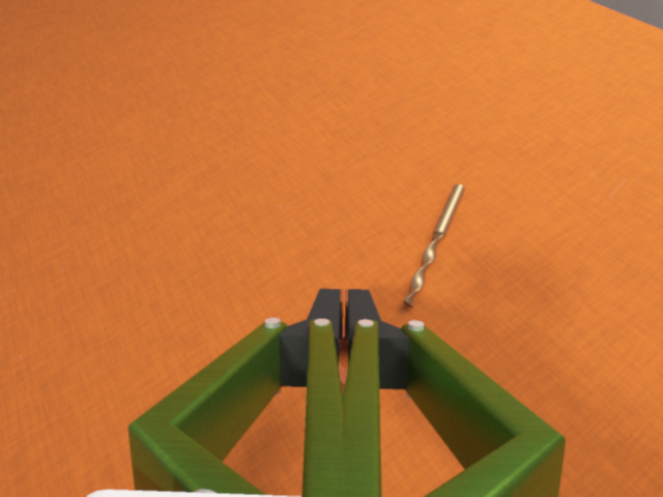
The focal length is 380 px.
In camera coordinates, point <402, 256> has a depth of 24.0 centimetres.
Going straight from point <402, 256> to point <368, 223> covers 3.4 centimetres.
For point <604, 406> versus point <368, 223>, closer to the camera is point <604, 406>.
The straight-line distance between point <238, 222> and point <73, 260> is 11.9 centimetres.
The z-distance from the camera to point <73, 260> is 26.5 centimetres.
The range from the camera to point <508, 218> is 24.7 centimetres.
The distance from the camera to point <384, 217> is 25.7 centimetres.
